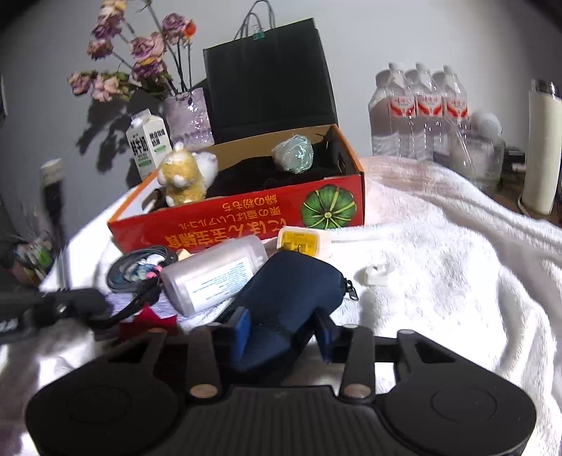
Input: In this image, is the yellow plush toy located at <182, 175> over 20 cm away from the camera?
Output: yes
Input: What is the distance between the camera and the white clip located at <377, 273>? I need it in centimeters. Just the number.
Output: 20.0
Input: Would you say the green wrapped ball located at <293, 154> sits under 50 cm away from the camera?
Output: yes
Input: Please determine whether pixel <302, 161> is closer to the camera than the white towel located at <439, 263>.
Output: no
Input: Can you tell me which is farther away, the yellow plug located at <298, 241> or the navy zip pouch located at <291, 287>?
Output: yellow plug
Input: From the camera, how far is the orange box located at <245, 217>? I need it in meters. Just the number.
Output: 0.270
